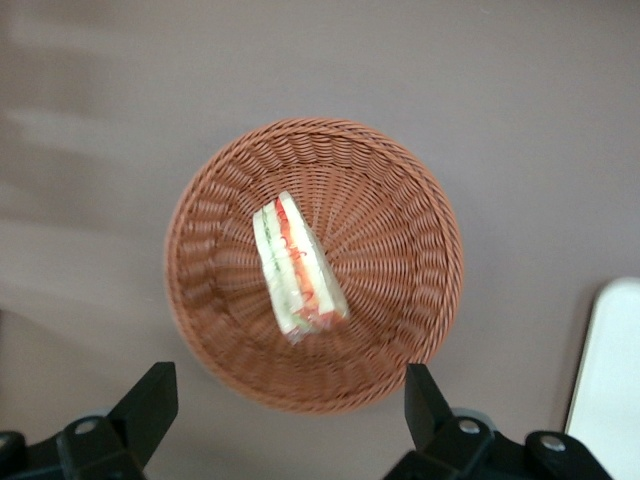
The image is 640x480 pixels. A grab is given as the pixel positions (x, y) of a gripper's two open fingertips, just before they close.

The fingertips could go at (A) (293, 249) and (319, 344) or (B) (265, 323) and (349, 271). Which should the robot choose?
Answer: B

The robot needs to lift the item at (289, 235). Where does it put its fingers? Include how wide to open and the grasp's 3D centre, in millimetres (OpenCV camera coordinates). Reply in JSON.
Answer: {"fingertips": [[266, 310], [332, 257]], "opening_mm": 75, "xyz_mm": [-21, 34, 338]}

